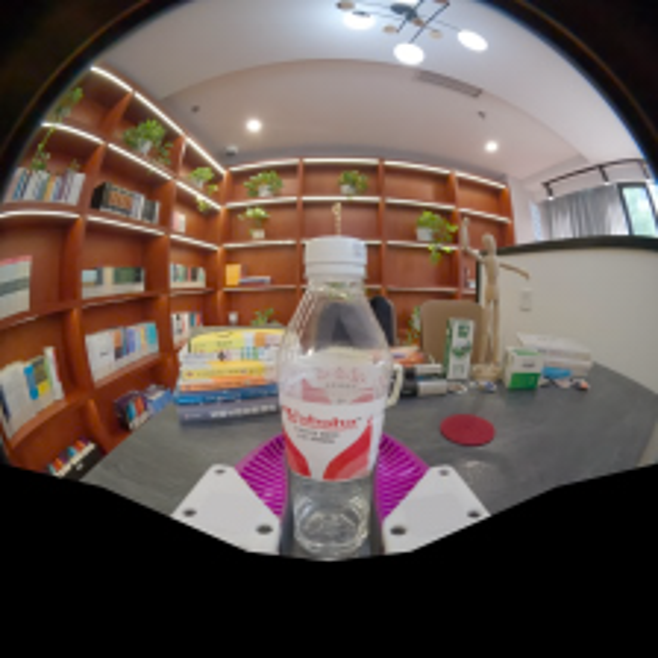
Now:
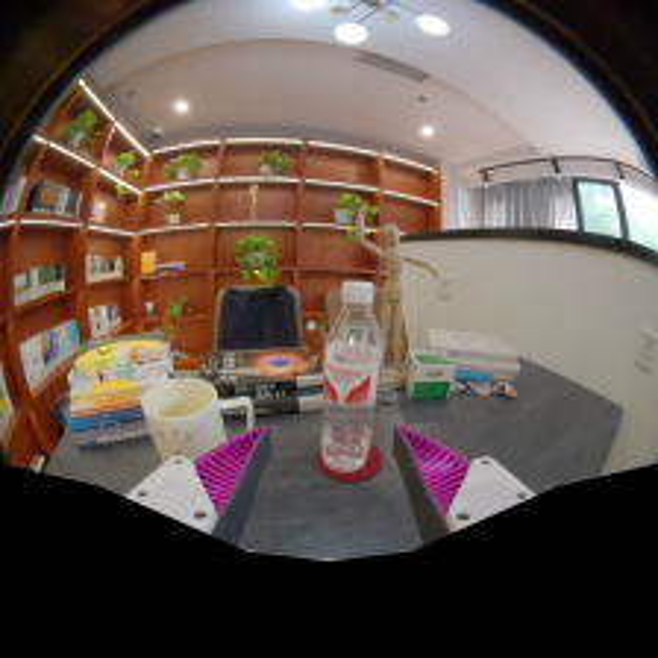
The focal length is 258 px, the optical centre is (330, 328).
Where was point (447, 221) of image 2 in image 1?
[521, 236]
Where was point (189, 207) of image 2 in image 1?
[273, 223]
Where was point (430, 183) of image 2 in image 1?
[501, 199]
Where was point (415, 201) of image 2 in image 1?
[490, 218]
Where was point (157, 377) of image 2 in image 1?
[286, 358]
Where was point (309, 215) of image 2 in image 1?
[393, 233]
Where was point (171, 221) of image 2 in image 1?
[256, 237]
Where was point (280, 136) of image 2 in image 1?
[356, 156]
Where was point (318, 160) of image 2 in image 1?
[396, 179]
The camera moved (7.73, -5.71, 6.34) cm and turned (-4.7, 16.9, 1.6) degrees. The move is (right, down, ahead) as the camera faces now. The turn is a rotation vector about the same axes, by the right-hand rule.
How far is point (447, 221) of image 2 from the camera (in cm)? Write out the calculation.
In image 1: (521, 236)
Lens distortion: too large to triangulate
Estimated depth ≈ 257.7 cm
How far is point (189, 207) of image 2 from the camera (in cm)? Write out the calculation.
In image 1: (273, 223)
Lens distortion: too large to triangulate
Estimated depth ≈ 202.4 cm
